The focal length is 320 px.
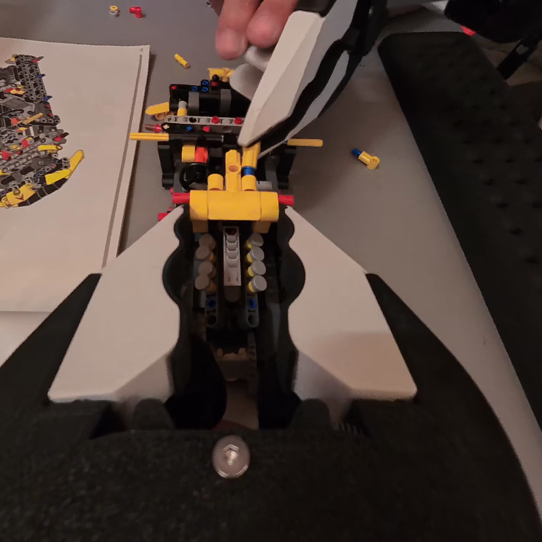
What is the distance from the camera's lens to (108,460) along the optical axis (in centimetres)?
5.0

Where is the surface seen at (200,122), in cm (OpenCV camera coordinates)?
(-4.0, -8.3, 16.5)

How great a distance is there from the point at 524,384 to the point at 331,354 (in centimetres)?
18.8

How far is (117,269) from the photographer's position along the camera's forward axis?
0.296ft

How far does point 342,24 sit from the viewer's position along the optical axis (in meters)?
0.151

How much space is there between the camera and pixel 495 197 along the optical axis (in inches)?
9.51

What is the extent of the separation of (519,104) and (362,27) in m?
0.202

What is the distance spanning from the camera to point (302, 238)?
4.33 inches

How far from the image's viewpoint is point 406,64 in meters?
0.311

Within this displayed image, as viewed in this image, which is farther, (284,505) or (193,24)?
(193,24)

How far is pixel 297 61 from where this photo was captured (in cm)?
13.6

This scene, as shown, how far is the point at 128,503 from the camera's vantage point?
1.84 inches

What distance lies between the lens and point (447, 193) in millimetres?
254

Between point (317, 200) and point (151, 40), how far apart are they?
23.6 centimetres

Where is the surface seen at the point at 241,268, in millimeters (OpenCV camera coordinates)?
(-15, -2, 148)

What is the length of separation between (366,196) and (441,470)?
21.2 centimetres

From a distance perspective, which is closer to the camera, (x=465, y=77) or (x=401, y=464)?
(x=401, y=464)

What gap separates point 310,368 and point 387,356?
0.017 meters

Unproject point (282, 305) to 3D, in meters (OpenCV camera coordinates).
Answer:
(0.004, 0.015, 0.150)

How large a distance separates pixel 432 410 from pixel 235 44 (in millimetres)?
166
